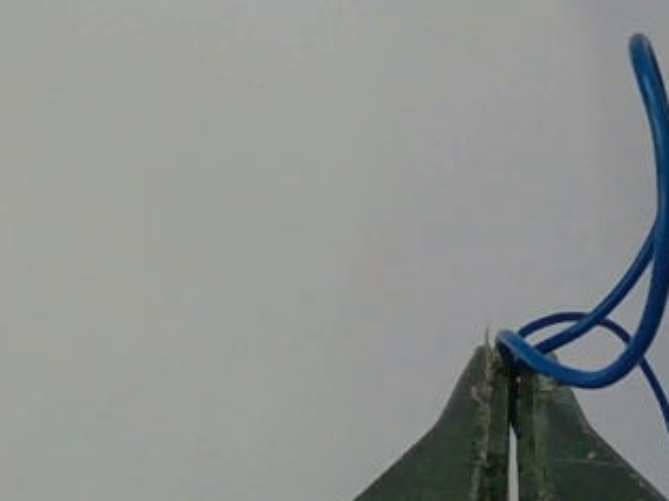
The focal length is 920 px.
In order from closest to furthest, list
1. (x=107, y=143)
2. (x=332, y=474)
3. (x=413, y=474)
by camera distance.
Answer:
(x=413, y=474) → (x=332, y=474) → (x=107, y=143)

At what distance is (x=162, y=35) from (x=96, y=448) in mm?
276

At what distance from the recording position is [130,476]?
611 mm

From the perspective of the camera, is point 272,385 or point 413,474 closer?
point 413,474

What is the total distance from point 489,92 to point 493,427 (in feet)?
1.835

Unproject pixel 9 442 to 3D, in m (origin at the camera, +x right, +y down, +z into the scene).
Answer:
(-0.196, 0.120, 0.617)

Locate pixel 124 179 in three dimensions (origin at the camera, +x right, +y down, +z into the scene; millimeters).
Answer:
(-133, -47, 642)

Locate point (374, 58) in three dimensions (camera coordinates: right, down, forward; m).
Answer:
(0.030, -0.134, 0.649)

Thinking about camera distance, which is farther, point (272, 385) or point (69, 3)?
point (69, 3)

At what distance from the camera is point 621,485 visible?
0.087 metres

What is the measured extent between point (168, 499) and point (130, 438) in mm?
46

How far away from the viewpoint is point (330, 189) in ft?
2.085

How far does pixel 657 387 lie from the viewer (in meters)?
0.588

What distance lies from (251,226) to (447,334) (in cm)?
14.9

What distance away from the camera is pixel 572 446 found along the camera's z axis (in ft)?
0.321

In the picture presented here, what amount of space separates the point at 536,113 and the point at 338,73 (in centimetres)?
14.0

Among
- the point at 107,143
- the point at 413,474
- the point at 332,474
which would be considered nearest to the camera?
the point at 413,474

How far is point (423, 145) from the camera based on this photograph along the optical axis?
0.638m

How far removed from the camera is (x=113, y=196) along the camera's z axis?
0.640m

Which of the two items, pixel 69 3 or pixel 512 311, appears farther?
pixel 69 3

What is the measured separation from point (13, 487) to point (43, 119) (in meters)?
0.235

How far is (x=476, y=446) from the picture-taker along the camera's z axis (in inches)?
3.92

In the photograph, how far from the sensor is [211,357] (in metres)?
0.621
